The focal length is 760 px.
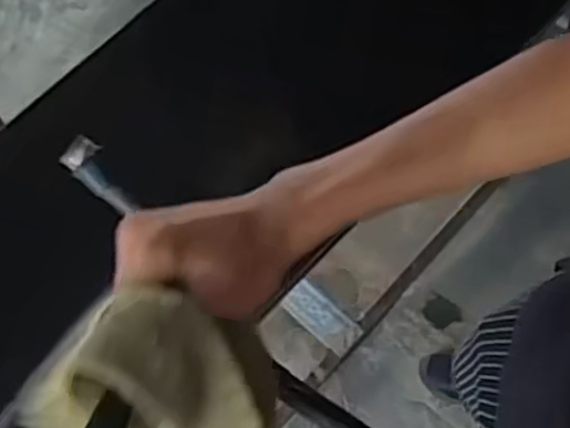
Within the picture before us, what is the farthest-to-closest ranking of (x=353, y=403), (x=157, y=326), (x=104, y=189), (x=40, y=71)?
(x=40, y=71)
(x=353, y=403)
(x=104, y=189)
(x=157, y=326)

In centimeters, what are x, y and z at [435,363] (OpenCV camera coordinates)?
(29.5, 29.4, 144.9)

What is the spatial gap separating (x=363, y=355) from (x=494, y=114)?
3.708 ft

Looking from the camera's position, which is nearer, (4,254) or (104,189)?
(104,189)

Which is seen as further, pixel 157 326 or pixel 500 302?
pixel 500 302

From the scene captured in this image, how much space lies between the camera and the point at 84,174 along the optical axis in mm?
504

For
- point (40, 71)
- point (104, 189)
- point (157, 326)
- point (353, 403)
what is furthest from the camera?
point (40, 71)

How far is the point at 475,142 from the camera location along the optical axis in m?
0.45

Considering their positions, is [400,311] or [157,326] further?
[400,311]

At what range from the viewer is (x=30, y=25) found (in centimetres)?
192.8

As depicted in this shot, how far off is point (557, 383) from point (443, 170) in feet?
0.50

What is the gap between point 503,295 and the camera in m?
1.54

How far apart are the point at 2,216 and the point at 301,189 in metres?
0.66

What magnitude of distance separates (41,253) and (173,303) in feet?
2.15

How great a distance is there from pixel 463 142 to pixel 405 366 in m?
1.12

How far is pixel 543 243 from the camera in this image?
151.8cm

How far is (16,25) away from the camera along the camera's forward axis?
1.93m

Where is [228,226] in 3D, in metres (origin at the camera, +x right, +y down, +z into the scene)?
(-0.031, 0.007, 0.437)

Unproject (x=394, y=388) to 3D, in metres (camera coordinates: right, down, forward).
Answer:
(0.219, 0.351, 1.486)

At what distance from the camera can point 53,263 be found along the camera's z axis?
100.0cm

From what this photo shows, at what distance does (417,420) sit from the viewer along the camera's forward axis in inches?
57.38

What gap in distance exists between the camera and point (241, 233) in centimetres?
44.1

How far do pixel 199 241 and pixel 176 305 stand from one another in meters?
0.05
